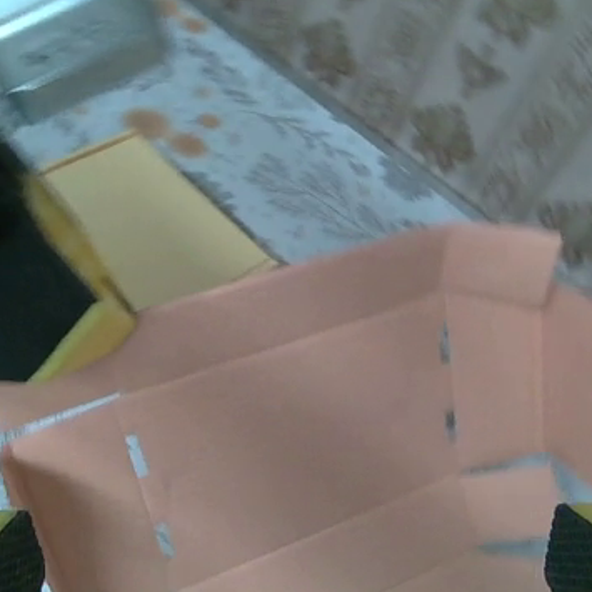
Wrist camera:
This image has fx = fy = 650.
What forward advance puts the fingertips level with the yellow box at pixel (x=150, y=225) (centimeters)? 33.4
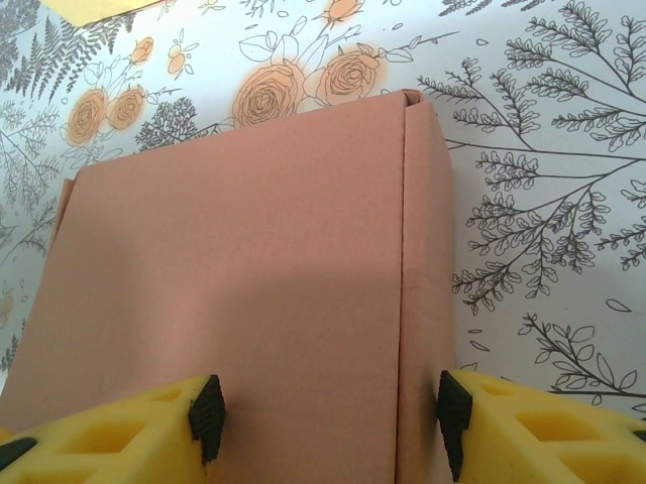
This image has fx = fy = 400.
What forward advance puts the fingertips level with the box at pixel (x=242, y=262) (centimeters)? 2.5
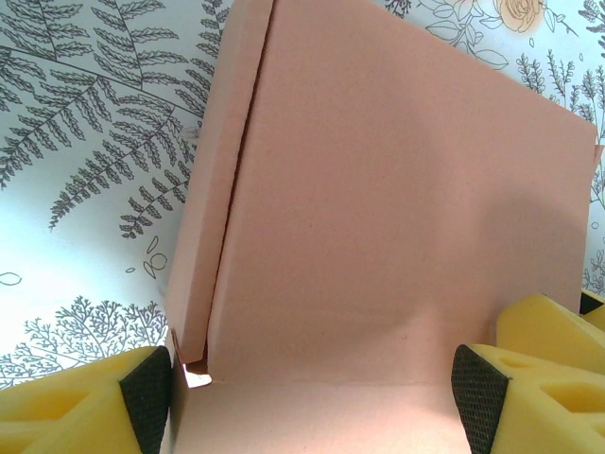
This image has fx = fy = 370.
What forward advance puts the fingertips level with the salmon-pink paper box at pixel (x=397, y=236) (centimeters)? 2.4
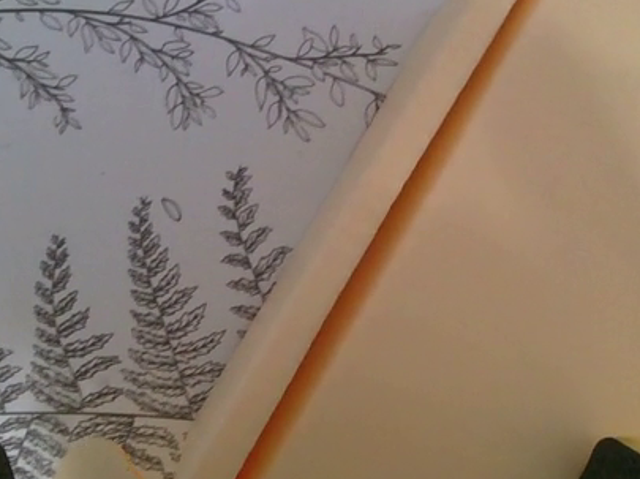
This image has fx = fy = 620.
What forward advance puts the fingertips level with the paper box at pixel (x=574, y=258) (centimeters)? 3.0
